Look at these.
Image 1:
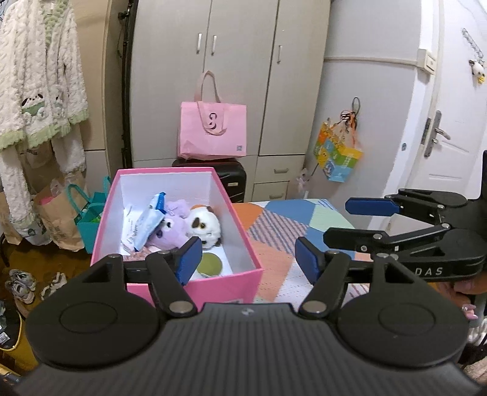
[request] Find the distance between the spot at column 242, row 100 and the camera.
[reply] 44.4 in
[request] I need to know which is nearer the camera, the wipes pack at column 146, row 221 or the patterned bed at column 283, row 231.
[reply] the wipes pack
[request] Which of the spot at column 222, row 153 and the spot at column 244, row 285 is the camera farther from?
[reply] the spot at column 222, row 153
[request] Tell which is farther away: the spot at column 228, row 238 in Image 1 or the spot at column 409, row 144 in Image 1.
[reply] the spot at column 409, row 144 in Image 1
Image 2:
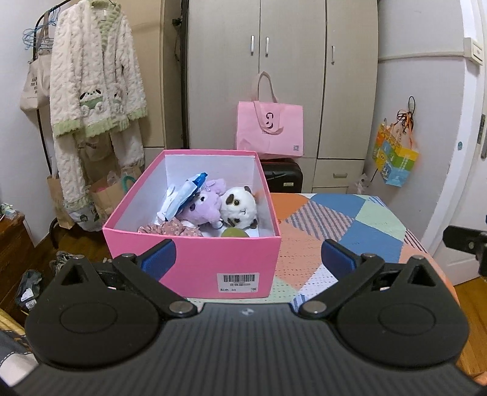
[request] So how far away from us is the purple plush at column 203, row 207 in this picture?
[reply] 14.5 in
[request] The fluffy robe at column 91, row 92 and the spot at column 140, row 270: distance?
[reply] 37.9 in
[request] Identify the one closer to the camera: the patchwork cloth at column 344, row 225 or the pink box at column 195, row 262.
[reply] the pink box
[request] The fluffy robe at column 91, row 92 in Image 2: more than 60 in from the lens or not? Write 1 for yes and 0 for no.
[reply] 0
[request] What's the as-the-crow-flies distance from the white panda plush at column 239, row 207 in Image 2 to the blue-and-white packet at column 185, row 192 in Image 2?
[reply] 3.6 in
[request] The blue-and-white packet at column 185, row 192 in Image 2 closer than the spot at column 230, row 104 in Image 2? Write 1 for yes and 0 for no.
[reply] 1
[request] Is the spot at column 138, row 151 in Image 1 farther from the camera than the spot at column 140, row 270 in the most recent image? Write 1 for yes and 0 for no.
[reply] 1
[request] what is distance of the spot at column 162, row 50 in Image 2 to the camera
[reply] 40.5 in
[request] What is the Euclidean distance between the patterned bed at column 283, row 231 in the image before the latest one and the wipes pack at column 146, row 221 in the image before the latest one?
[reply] 11.7 in
